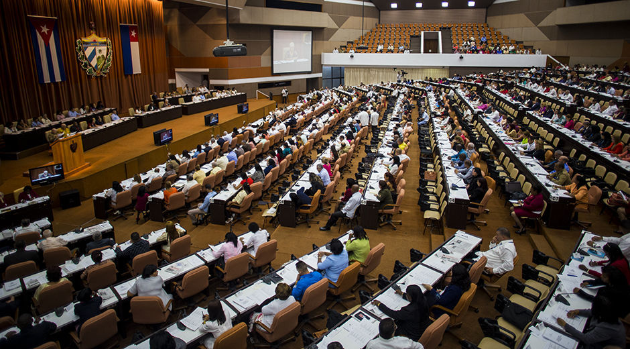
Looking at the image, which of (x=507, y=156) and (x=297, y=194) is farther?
(x=507, y=156)

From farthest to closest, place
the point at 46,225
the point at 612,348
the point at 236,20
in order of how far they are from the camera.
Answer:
1. the point at 236,20
2. the point at 46,225
3. the point at 612,348

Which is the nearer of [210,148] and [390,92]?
[210,148]

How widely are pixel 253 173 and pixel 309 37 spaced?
24.8 metres

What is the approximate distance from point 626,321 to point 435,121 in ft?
42.4

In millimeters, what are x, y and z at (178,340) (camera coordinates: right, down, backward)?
(-1663, 2022, -4477)

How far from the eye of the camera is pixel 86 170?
39.9ft

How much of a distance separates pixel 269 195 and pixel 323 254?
5.58m

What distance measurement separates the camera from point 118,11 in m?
20.3

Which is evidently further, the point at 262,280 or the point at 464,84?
the point at 464,84

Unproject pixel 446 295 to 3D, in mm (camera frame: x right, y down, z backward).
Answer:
(1803, 1656, -5027)

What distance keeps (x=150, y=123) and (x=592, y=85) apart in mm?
22394

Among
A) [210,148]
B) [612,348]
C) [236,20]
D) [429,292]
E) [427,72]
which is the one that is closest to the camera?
[612,348]

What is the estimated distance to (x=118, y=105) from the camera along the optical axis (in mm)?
21125

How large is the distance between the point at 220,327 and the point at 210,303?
0.35m

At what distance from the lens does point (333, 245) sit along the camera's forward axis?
19.4 ft

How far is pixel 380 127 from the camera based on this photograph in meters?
18.4

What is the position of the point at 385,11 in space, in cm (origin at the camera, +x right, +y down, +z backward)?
(723, -1678, -3791)

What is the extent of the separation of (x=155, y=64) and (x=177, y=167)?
50.5 ft

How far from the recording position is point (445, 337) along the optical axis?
527 centimetres

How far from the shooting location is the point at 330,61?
33.3 meters

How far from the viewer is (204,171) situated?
11.4 metres

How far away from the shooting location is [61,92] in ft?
56.4
